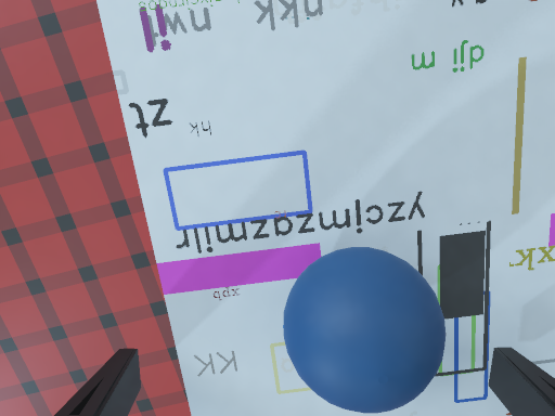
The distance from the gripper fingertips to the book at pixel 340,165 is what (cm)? 6.1 cm
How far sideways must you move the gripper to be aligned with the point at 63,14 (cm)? Left: 8.2 cm
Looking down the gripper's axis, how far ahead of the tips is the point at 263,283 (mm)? 6 mm
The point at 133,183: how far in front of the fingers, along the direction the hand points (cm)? 3.9 cm
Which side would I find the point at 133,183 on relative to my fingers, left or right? Left
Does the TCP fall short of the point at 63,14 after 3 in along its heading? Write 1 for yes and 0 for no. 0
